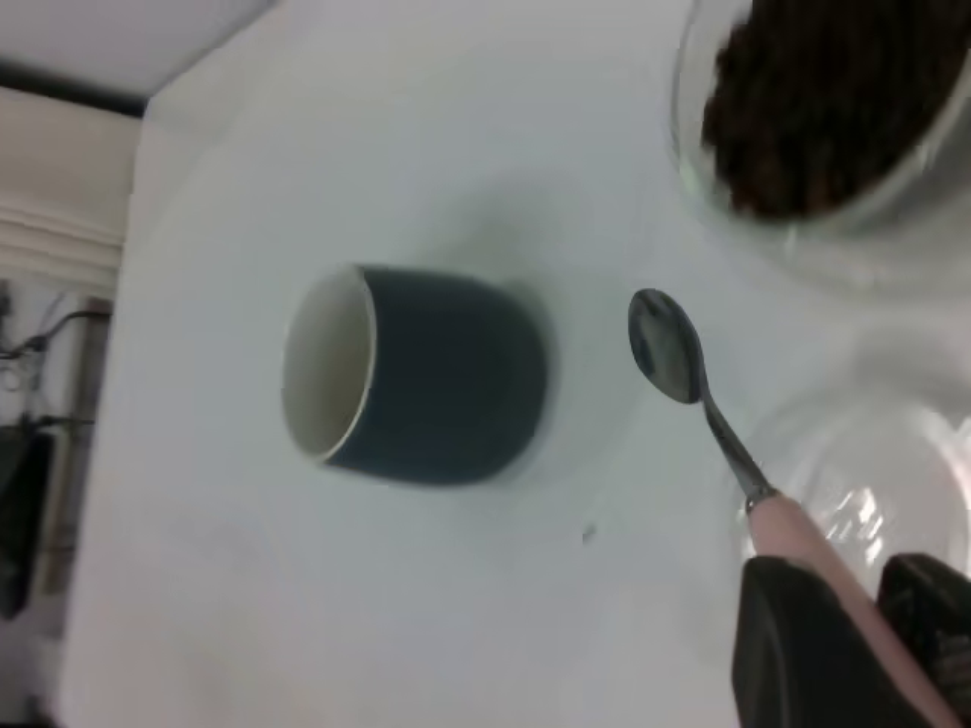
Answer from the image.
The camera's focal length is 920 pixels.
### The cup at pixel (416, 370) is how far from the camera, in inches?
13.8in from the camera.

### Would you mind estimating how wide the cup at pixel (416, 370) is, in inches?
It's about 4.5in across.

